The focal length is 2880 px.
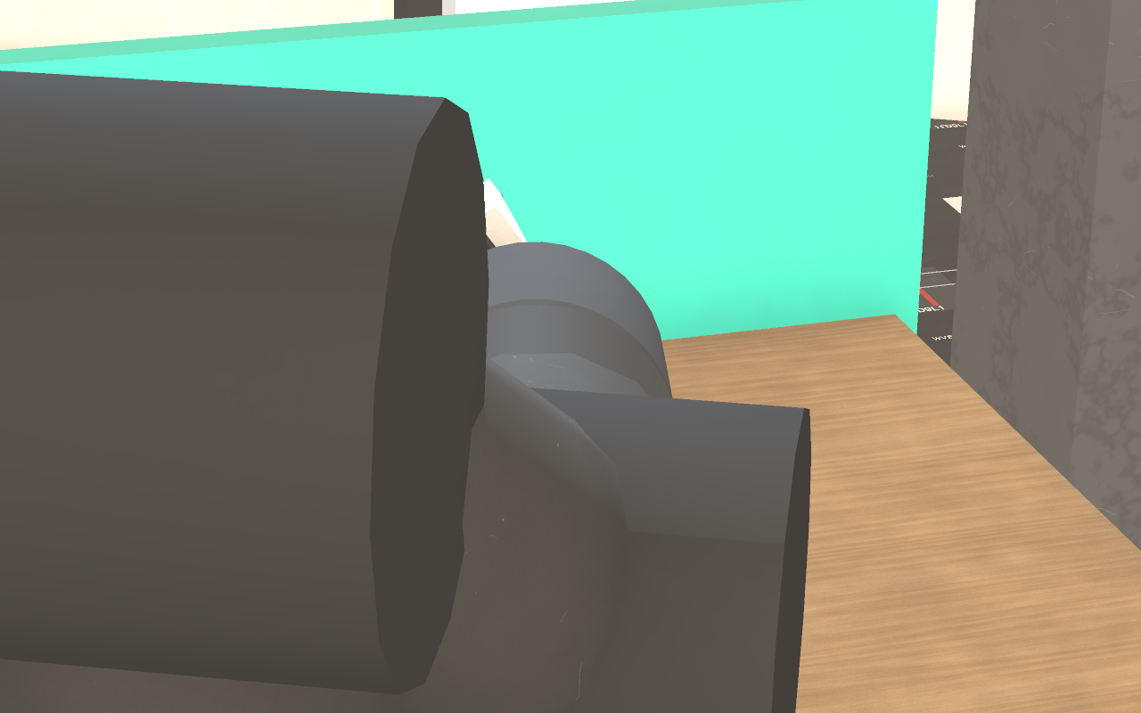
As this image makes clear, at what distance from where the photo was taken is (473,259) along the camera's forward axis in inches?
19.05

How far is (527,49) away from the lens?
1.266 meters

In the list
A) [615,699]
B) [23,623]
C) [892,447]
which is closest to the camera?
[23,623]

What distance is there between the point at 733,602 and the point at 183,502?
15.5 centimetres

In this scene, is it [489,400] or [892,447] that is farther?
[892,447]

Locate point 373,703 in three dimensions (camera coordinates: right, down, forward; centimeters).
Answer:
(-3.5, 6.1, 50.8)

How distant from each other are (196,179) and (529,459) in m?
0.109

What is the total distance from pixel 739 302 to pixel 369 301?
0.940 m

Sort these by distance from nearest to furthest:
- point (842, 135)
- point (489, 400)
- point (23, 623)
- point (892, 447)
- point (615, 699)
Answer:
1. point (23, 623)
2. point (489, 400)
3. point (615, 699)
4. point (892, 447)
5. point (842, 135)

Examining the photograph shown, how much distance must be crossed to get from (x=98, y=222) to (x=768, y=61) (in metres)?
0.902

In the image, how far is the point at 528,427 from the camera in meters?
0.521

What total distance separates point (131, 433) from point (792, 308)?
956 millimetres

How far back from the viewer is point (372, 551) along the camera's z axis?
0.417 m

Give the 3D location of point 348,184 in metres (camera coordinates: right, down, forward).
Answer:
(-0.033, -0.025, 0.424)

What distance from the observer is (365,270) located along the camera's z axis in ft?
1.361

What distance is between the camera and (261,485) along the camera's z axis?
1.363 feet

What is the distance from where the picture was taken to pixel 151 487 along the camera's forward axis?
1.372 ft

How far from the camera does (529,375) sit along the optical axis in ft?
2.083

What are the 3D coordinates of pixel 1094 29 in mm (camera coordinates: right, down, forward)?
(425, -265, 2336)

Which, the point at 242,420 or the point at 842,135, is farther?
the point at 842,135

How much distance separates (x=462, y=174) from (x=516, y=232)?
30.3 centimetres

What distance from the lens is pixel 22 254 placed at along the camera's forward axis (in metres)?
0.422
